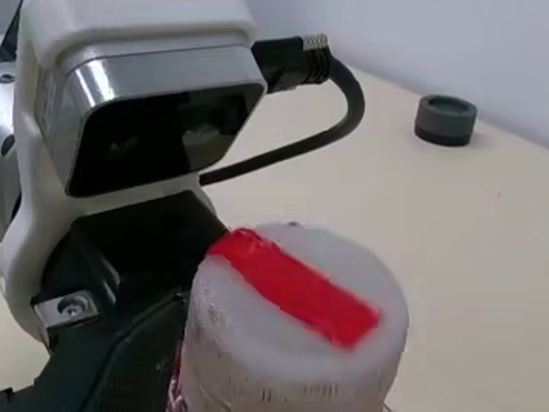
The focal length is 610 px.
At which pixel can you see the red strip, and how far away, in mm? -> (299,289), 116mm
